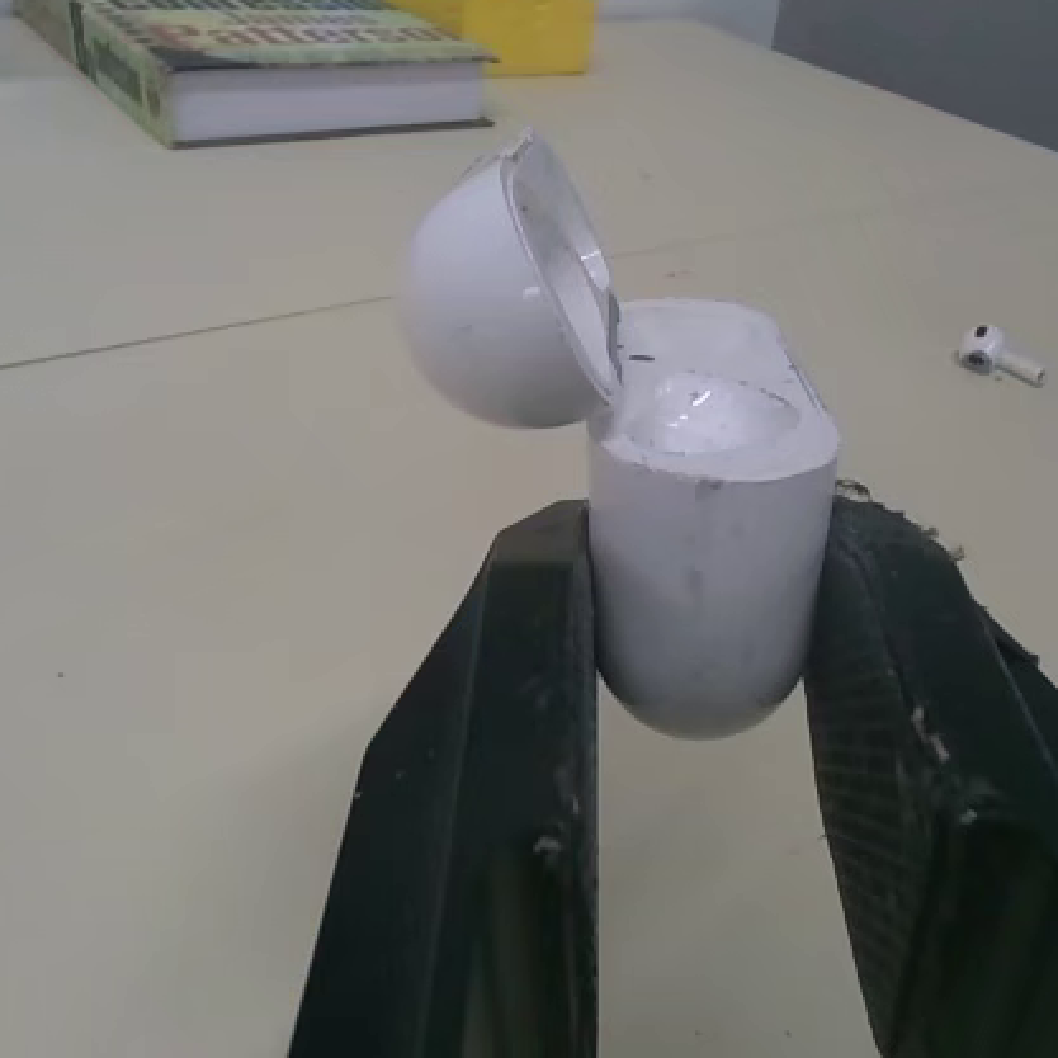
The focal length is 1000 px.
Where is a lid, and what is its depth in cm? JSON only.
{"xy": [508, 310], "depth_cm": 7.6}
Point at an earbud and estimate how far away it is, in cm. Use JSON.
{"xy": [983, 348], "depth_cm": 34.7}
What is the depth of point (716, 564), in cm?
7.6
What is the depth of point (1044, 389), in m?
0.346
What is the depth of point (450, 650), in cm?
7.1
